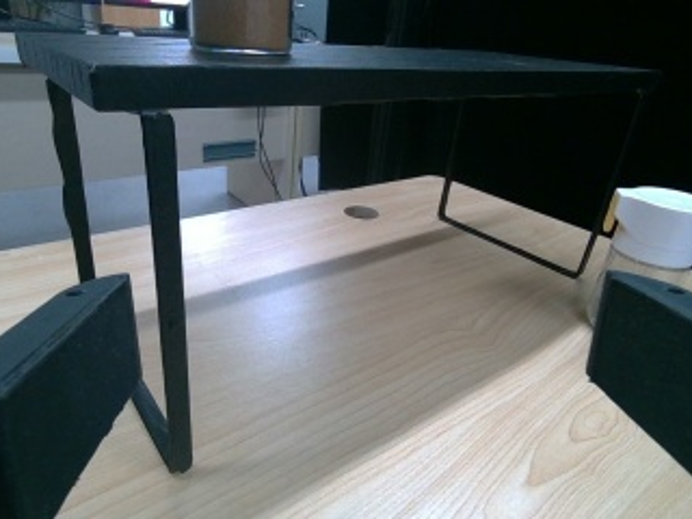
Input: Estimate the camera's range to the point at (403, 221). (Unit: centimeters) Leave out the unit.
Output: 75.7
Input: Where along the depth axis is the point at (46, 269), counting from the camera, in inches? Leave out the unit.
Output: 20.4
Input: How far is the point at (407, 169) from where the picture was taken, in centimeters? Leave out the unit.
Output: 186.4
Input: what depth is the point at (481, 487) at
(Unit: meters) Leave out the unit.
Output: 0.311
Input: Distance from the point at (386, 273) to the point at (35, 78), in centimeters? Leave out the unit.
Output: 143.8
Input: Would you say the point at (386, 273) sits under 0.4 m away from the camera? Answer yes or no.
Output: no
